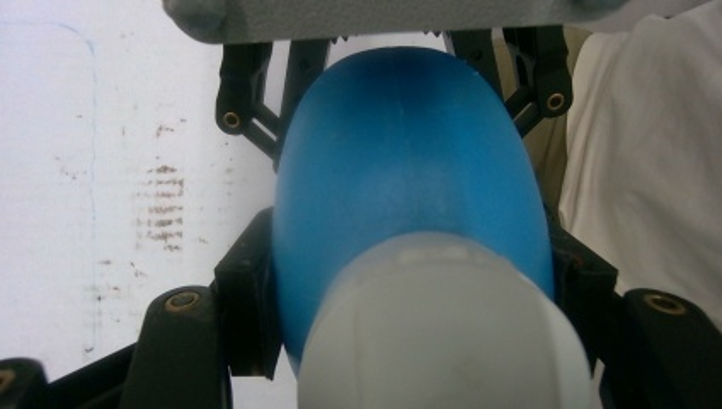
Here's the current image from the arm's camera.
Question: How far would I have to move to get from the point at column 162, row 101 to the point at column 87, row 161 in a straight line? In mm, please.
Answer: 82 millimeters

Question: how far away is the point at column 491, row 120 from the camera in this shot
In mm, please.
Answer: 76 millimeters

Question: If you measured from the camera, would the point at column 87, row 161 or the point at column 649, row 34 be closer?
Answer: the point at column 87, row 161

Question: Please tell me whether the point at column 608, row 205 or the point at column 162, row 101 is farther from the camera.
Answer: the point at column 608, row 205

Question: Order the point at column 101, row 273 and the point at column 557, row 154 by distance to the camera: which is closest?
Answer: the point at column 101, row 273

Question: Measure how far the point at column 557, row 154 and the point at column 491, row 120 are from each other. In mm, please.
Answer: 405 millimeters

